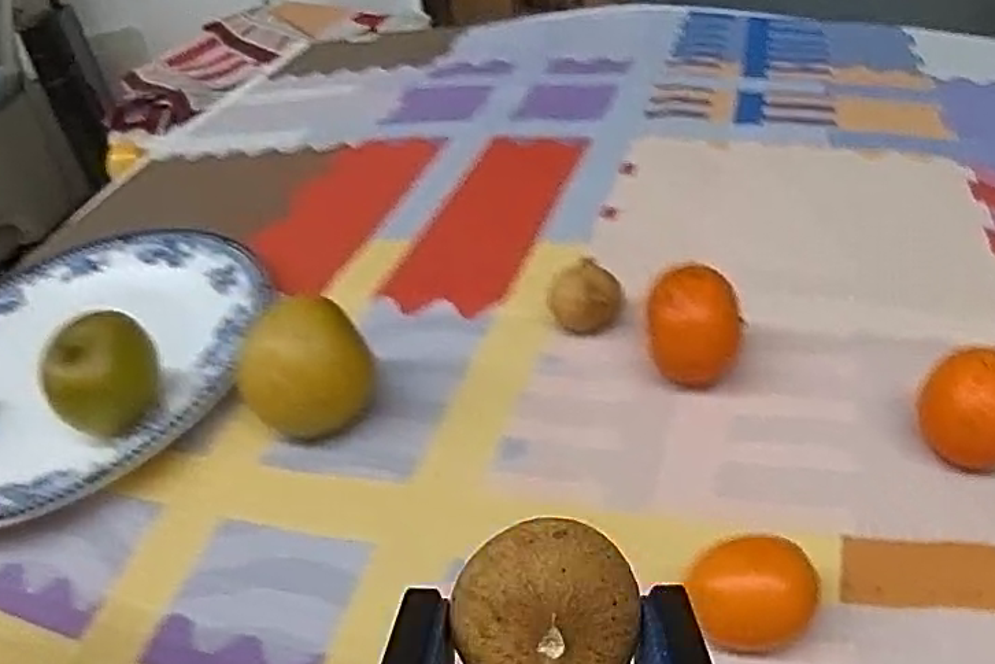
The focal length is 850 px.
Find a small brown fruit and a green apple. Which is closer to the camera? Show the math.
Small brown fruit: pixel (542, 607), depth ≈ 10.7 cm
Green apple: pixel (100, 360), depth ≈ 27.9 cm
Compare the depths: 10.7 < 27.9
Answer: small brown fruit
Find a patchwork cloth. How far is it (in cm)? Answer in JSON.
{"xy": [739, 148], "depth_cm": 44.3}
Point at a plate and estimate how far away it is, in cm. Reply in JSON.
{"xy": [191, 291], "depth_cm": 37.9}
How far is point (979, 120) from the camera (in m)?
0.46
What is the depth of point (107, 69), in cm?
185.8
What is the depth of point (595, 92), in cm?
53.3
